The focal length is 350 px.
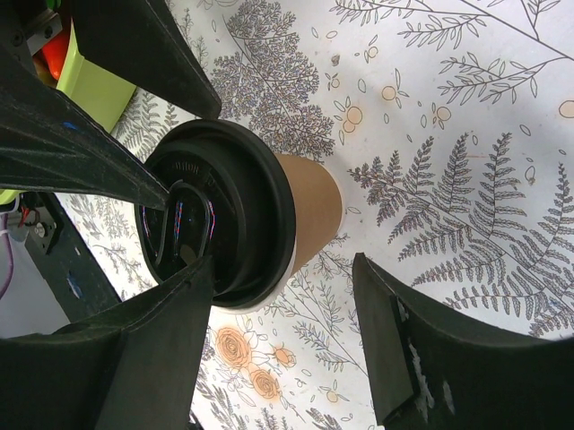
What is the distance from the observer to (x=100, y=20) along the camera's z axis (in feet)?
0.50

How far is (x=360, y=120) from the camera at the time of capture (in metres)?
0.22

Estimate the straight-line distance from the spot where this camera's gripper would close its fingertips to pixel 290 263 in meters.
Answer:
0.003

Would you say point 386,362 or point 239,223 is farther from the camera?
point 239,223

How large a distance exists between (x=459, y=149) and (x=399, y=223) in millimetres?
55

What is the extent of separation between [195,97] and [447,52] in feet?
0.45

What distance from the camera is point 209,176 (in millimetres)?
145

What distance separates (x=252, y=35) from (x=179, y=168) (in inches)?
5.80

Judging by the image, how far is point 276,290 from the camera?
0.506 feet

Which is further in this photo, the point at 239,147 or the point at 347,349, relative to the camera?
the point at 347,349

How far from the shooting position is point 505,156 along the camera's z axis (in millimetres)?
183

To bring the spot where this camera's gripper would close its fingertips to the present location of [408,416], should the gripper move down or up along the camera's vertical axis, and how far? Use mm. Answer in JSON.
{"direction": "down", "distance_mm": 28}

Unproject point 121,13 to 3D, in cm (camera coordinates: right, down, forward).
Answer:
(-7.0, -8.7, 14.8)

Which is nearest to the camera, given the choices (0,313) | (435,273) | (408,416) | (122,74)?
(408,416)

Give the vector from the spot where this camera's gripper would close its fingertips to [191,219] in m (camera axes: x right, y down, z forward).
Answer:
(-0.041, -0.019, 0.007)

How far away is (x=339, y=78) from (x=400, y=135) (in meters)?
0.05

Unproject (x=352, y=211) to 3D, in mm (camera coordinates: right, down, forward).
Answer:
(43, -5, 233)

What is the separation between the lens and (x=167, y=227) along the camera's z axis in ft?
0.52

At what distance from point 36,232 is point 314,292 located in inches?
16.36

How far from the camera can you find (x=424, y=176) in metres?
0.21

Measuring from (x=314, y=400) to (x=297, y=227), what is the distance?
0.18 metres

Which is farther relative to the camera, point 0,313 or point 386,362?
point 0,313

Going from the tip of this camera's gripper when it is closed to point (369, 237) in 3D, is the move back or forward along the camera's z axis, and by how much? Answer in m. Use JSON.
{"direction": "forward", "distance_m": 0.081}

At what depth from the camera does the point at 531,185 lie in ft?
0.59

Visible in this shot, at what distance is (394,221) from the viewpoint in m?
0.22

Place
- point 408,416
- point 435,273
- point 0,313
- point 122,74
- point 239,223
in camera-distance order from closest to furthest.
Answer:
point 408,416 → point 239,223 → point 122,74 → point 435,273 → point 0,313

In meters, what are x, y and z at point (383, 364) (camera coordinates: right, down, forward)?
(0.028, 0.043, 0.103)
